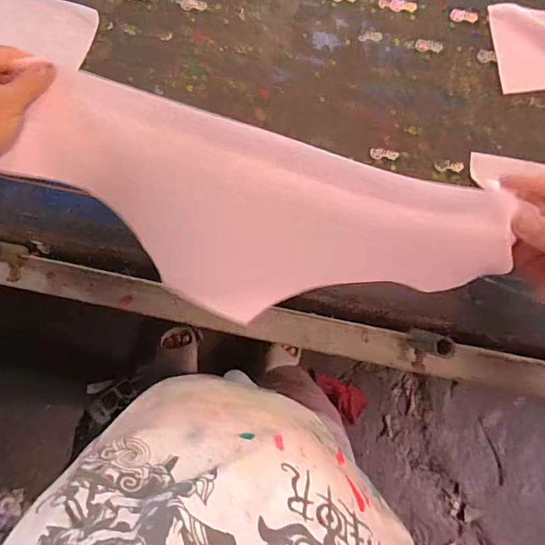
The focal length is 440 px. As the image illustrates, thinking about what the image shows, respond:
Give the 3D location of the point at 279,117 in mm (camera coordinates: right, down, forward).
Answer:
(3, -194, 536)

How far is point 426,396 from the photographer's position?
1521mm

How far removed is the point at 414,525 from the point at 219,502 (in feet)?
4.413

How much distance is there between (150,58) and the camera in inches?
19.98

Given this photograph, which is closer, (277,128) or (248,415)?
(248,415)

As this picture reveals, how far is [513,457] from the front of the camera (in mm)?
1519

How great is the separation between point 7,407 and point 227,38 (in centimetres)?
127.2

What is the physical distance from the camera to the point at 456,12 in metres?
0.585

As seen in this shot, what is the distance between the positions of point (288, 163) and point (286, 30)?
0.811ft

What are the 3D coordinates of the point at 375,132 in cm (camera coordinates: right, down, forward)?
(11.6, -17.5, 55.7)

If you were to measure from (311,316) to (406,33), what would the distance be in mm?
377

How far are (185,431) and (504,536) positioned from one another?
143.0 centimetres

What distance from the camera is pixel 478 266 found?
0.439 m

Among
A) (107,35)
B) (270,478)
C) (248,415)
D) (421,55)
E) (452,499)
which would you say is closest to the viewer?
(270,478)

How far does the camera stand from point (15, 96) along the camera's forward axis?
14.01 inches

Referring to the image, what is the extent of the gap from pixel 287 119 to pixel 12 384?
123.0cm

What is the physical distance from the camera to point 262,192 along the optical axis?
41.9cm

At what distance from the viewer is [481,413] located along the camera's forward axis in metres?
1.537

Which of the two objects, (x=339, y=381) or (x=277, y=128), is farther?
(x=339, y=381)

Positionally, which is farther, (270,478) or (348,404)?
(348,404)

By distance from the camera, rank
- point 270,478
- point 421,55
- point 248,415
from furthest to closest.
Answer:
point 421,55
point 248,415
point 270,478

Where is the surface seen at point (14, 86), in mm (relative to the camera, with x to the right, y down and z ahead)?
(-239, -172, 353)

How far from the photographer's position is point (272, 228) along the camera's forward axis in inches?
17.11
